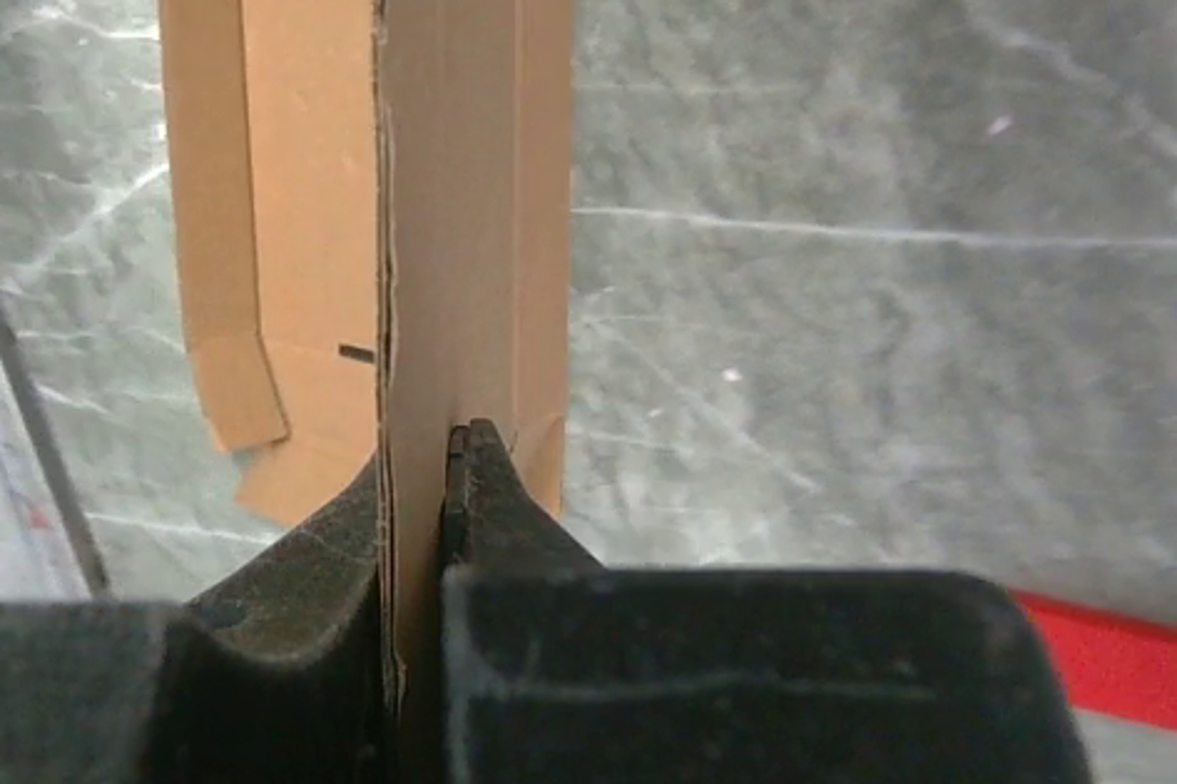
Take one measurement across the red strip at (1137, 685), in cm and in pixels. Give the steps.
Actual size: about 3.0 cm
Edges: (1130, 720), (1152, 623)
Size in pixels = sqrt((1152 - 1130)^2 + (720 - 623)^2) = 99 px
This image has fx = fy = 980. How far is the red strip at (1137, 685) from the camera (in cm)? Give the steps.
Distance = focal length * actual size / size in pixels = 980 * 3.0 / 99 = 29.7 cm
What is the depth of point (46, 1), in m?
0.35
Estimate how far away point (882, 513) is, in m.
0.31
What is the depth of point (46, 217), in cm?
36.2
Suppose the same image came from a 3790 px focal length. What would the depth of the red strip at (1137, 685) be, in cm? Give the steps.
Distance = focal length * actual size / size in pixels = 3790 * 3.0 / 99 = 114.8 cm
